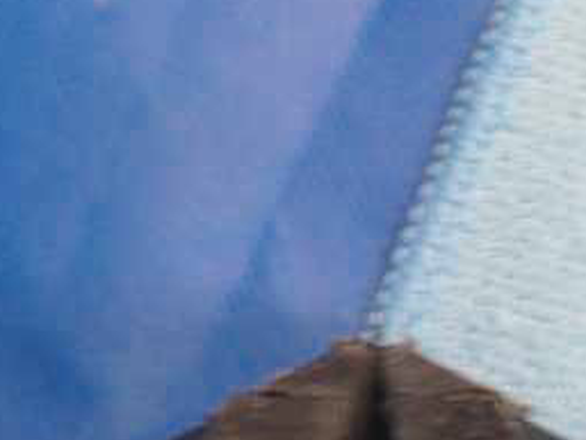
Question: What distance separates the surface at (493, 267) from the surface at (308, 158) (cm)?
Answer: 2.8

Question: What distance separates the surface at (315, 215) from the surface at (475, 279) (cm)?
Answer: 2.5

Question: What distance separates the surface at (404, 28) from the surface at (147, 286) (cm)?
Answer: 3.7

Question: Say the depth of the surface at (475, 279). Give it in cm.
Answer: 15.6

